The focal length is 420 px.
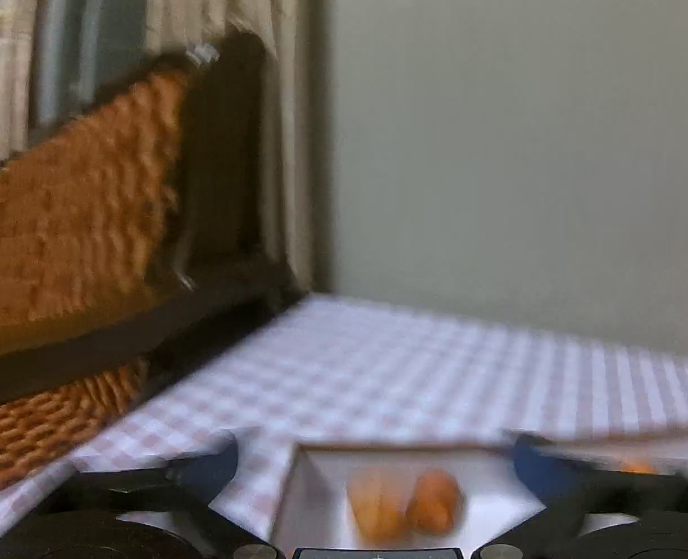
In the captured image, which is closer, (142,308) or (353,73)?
(142,308)

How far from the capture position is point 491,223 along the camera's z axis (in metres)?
0.500

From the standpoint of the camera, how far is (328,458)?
21.6cm

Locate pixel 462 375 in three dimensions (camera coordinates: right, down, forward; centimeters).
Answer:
(11.0, 8.8, 37.4)

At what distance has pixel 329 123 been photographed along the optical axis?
22.86 inches

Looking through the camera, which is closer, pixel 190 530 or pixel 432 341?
pixel 190 530

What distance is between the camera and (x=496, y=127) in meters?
0.469

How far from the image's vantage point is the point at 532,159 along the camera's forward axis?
17.96 inches

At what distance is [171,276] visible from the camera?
18.57 inches

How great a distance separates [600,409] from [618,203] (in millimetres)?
253

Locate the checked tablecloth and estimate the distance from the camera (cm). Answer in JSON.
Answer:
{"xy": [435, 372], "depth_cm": 38.3}

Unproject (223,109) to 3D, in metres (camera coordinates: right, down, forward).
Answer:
(-0.159, -0.224, 0.502)

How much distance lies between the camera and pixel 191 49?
53.3cm

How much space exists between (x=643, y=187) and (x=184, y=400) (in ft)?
1.749

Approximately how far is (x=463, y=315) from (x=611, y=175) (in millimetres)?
270

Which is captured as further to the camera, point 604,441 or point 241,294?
point 241,294

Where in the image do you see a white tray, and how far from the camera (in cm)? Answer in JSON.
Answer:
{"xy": [306, 478], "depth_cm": 20.7}

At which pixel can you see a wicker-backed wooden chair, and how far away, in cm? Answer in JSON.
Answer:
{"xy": [81, 248], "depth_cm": 58.1}

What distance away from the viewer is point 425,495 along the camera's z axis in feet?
0.648

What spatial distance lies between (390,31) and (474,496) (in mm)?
552
